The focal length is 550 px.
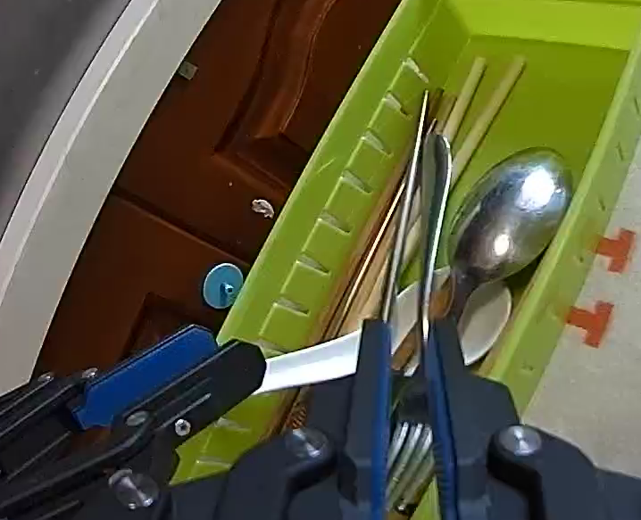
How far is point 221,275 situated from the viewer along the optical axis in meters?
0.414

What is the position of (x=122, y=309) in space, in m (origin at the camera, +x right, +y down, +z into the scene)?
(-0.141, 0.037, 0.371)

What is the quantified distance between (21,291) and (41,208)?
5.2 cm

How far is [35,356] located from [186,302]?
12.7 cm

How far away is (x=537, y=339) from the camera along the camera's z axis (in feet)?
0.520

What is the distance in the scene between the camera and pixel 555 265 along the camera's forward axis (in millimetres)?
145

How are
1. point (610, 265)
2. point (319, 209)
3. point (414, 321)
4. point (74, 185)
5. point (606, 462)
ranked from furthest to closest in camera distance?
point (74, 185)
point (319, 209)
point (414, 321)
point (610, 265)
point (606, 462)

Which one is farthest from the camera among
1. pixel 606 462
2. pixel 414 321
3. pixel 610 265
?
pixel 414 321

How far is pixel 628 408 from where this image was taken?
6.16 inches

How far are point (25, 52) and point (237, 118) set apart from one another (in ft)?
0.538

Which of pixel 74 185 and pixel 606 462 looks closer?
pixel 606 462

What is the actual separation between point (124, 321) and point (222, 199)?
4.55 inches

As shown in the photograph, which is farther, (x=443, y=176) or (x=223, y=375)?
(x=443, y=176)

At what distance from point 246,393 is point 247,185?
258mm

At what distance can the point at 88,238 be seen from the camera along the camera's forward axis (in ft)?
1.109

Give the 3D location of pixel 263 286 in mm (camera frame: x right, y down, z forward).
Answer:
(-23, 11, 226)

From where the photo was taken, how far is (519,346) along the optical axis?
147 millimetres

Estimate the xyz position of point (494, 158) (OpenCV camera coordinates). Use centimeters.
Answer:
(7.4, -4.3, 22.2)

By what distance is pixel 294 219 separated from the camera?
0.736 feet

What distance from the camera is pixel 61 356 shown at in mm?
346

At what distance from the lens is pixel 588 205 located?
0.153m

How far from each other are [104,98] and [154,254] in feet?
0.390

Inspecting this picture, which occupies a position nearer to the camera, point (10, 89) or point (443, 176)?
point (443, 176)
